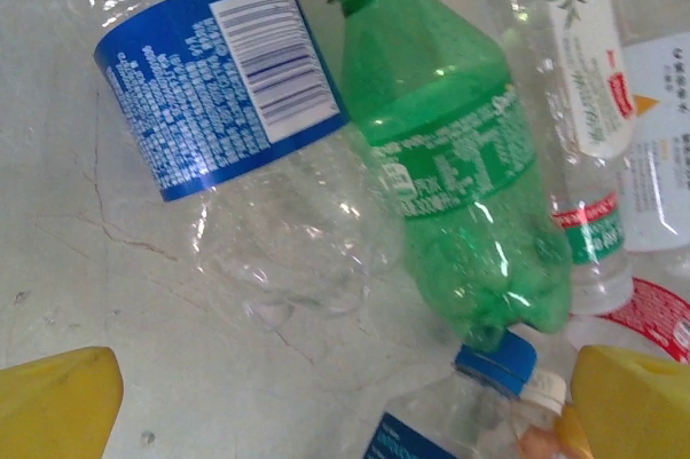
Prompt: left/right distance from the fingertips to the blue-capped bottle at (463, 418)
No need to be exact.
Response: Looks like 2 inches right.

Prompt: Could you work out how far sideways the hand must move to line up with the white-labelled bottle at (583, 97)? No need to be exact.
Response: From here, 3 inches right.

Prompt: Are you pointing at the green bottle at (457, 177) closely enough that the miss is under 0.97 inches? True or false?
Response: False.

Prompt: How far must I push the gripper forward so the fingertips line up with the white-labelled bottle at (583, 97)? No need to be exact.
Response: Around 4 inches to go.

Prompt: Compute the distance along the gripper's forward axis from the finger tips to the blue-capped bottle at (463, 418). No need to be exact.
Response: 2 inches in the pointing direction.

